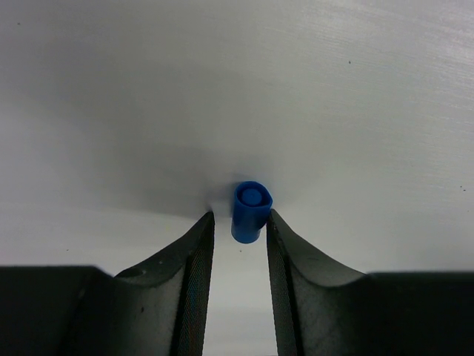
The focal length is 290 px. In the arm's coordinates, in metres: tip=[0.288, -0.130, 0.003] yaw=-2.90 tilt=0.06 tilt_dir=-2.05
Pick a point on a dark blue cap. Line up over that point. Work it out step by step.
Dark blue cap: at (252, 198)
Going straight down, the gripper lands at: (237, 215)
Offset right in the picture ≈ 0.007 m
Offset up in the picture ≈ 0.023 m
Picture right, in the arm's axes = (cos(yaw), sin(yaw)) = (cos(-2.90), sin(-2.90)) = (-0.971, -0.239)
Picture up, in the arm's axes = (-sin(yaw), cos(yaw)) = (0.239, -0.971)
Move = offset right · picture right + offset up · picture up = 0.007 · (-0.971, -0.239) + 0.023 · (0.239, -0.971) = (-0.001, -0.024) m
Target = tip + move = (0.288, -0.130) + (-0.001, -0.024) = (0.287, -0.154) m
Distance to move = √((-0.001)² + (-0.024)²) = 0.024 m
Lined up to begin with (within 0.02 m)? 0.024 ≥ 0.02, so no
